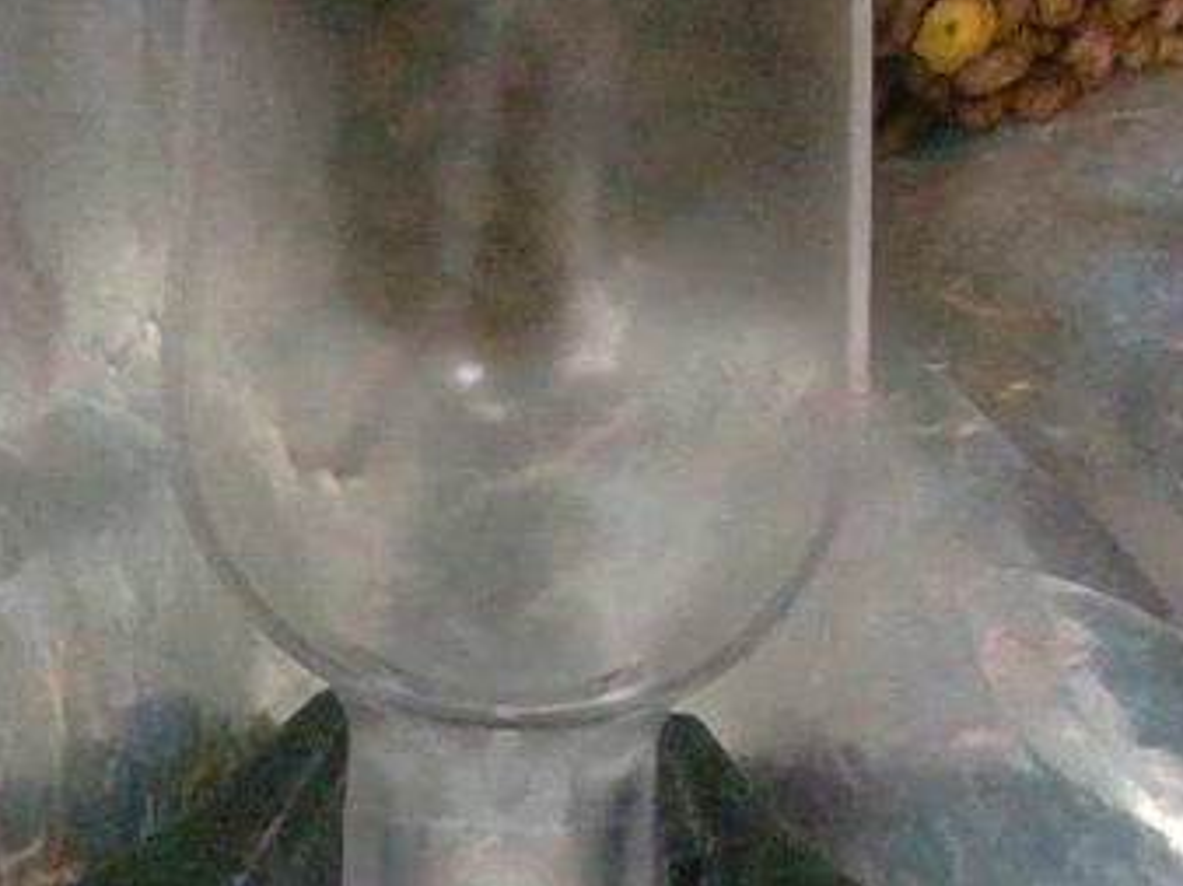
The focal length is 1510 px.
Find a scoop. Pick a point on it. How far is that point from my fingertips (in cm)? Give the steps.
Where the fingertips would meet: at (505, 731), depth ~ 14.9 cm
Scoop: at (523, 117), depth ~ 13.8 cm
Forward = object depth - fingertip depth = 13.8 - 14.9 = -1.1 cm
Right of the fingertips ~ 0.2 cm
Down from the fingertips ~ -5.8 cm
Distance = sqrt(forward**2 + right**2 + down**2) = sqrt((-1.1)**2 + 0.2**2 + (-5.8)**2) = 5.9 cm
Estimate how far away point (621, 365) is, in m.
0.138
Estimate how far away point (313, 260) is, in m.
0.137
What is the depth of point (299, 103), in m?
0.137
